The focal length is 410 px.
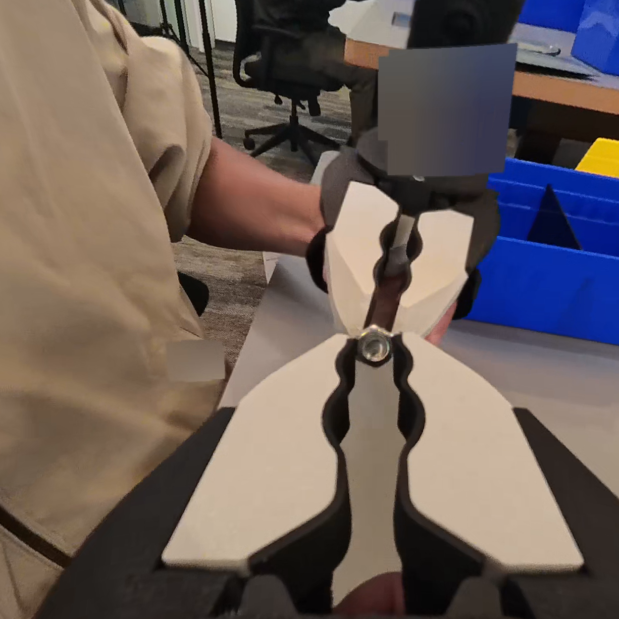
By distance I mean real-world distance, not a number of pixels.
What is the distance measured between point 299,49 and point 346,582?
236.3 cm

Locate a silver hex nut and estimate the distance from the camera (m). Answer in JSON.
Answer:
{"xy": [375, 348], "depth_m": 0.140}

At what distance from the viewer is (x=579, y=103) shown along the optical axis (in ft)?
2.14

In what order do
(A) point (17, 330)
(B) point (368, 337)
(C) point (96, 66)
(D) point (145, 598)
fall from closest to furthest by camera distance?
(D) point (145, 598) < (B) point (368, 337) < (A) point (17, 330) < (C) point (96, 66)

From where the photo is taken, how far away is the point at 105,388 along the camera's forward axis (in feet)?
0.96

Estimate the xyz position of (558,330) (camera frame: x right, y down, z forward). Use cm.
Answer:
(26.3, 2.3, 39.2)

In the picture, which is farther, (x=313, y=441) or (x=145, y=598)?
(x=313, y=441)

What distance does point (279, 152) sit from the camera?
2.75 meters

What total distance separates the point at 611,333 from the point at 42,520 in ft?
1.62

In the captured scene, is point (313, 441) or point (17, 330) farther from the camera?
point (17, 330)

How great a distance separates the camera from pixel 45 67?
276mm

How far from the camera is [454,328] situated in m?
0.40

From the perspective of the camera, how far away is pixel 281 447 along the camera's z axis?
0.270 ft

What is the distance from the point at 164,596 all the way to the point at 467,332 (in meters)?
0.39

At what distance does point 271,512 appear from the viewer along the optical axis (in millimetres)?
68

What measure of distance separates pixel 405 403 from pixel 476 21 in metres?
0.18

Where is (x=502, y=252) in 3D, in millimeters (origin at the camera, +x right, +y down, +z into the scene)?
(172, -49, 348)

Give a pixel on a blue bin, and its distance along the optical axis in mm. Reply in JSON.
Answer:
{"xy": [599, 262], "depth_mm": 330}

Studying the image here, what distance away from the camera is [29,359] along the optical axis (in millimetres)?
251
